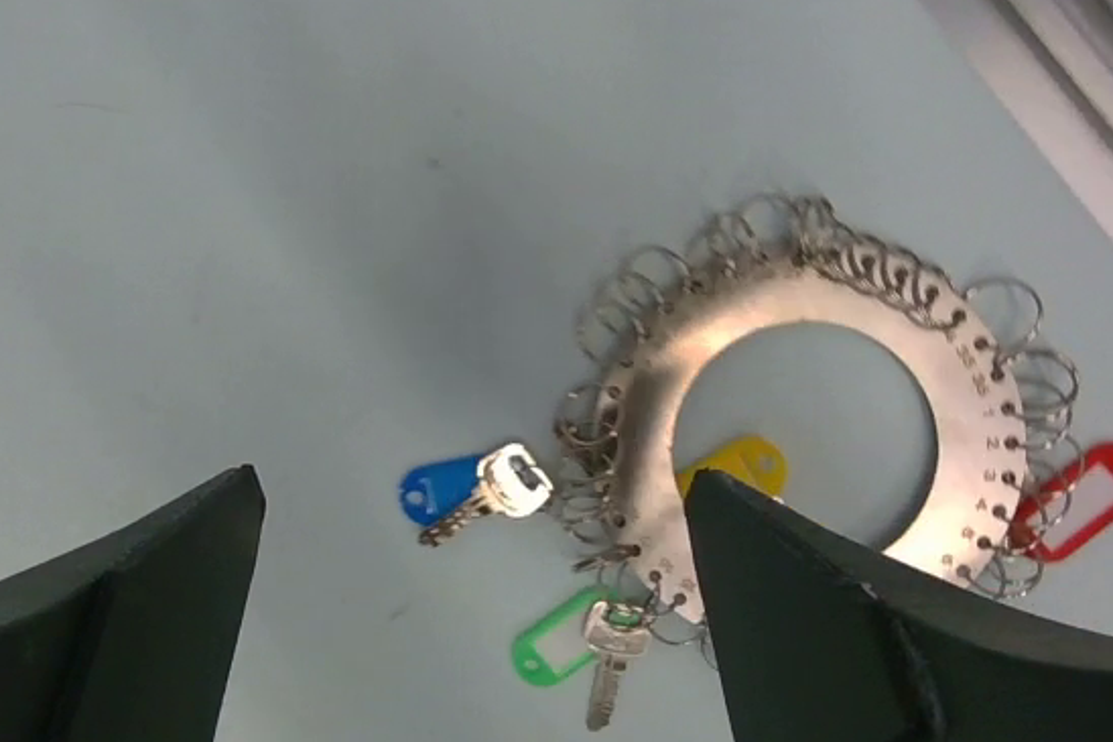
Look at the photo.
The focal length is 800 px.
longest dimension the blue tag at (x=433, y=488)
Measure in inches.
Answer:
~1.1 in
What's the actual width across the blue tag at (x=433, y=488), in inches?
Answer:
~0.7 in
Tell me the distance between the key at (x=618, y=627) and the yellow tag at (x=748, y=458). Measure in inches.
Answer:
~3.0 in
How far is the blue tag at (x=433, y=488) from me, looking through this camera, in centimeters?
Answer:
~29.4 cm
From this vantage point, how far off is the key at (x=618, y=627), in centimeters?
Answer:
~29.0 cm
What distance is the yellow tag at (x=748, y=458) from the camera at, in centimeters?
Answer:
~27.4 cm
